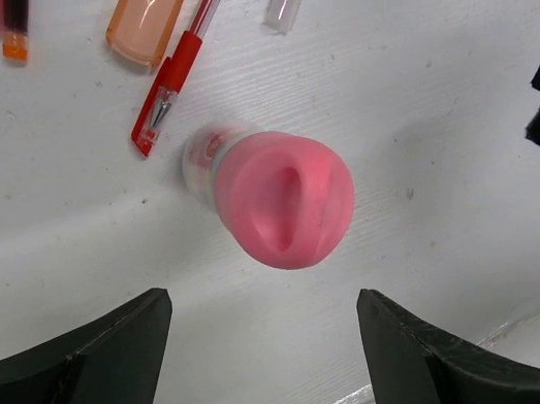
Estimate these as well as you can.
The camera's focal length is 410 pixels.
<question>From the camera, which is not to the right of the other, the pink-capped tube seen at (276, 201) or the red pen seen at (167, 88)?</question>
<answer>The red pen.</answer>
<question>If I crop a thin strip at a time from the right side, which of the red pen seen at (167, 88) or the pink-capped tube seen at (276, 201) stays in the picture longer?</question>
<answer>The red pen.</answer>
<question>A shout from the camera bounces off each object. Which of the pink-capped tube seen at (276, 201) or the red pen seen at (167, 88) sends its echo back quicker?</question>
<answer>The pink-capped tube.</answer>
